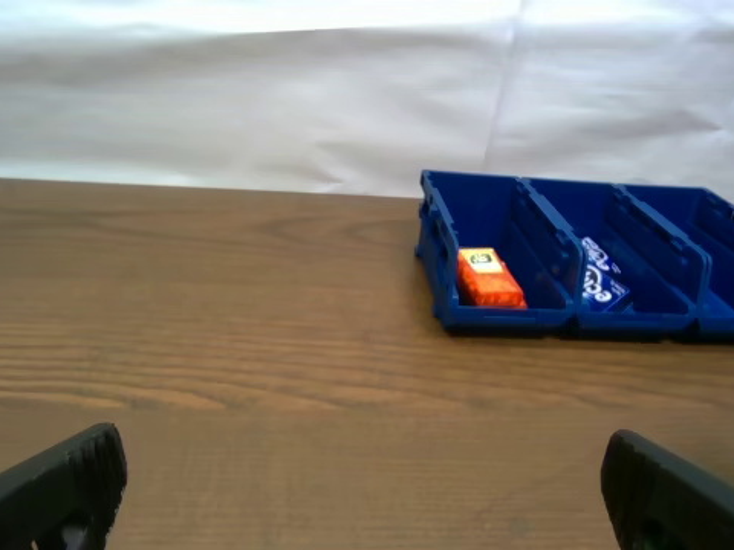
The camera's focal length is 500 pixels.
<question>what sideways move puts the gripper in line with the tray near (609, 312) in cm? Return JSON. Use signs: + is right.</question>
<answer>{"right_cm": 18.0}</answer>
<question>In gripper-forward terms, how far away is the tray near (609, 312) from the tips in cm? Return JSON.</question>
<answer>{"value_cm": 26.8}</answer>
